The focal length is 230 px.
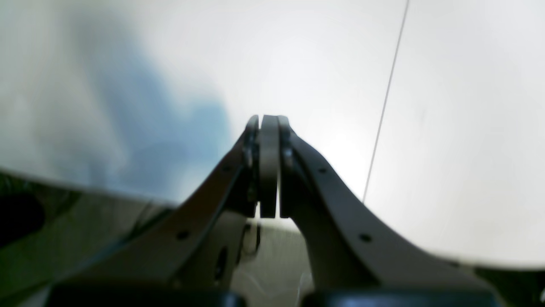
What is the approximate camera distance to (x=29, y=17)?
0.623 feet

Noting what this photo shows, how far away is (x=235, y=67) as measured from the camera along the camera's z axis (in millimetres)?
200

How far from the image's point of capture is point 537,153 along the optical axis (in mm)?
218

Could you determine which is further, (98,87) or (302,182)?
(98,87)

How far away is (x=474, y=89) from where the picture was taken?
210 millimetres

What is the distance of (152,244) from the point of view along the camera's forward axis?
5.3cm

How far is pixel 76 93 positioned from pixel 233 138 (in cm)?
13.9

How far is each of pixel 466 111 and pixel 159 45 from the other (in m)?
0.277

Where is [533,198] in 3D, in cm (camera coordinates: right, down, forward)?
(25.2, 4.3, 22.1)

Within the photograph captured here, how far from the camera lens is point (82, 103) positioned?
19.8cm

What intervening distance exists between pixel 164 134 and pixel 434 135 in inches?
9.52

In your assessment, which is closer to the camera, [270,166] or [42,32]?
[270,166]

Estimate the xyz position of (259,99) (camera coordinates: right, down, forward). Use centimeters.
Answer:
(-1.2, -4.7, 20.3)

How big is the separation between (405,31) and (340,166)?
0.426ft

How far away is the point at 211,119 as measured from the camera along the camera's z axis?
0.203m

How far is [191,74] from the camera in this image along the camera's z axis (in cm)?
19.9

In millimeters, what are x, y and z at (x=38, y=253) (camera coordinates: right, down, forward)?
(-913, 388, 892)

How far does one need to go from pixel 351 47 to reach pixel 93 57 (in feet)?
0.721

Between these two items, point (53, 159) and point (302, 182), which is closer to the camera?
point (302, 182)

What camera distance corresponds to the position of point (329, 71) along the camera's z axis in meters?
0.203

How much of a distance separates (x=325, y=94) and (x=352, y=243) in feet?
0.556
